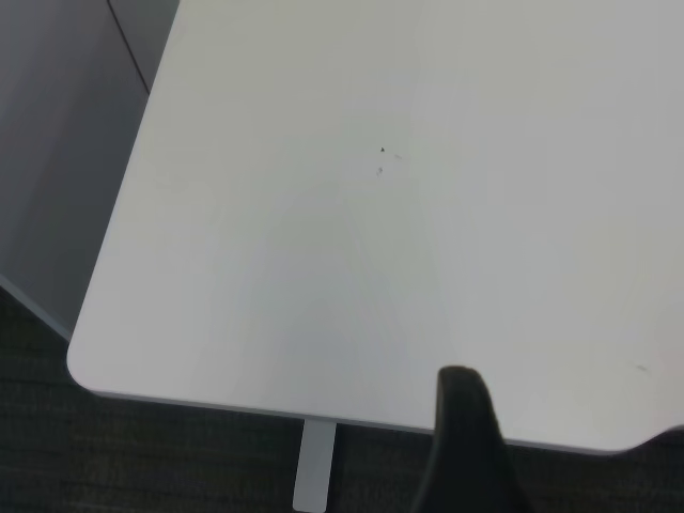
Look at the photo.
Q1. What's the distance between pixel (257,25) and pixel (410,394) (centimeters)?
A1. 39.0 centimetres

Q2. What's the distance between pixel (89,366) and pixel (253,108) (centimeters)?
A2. 26.2 centimetres

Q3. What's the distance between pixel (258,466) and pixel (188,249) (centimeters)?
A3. 82.4 centimetres

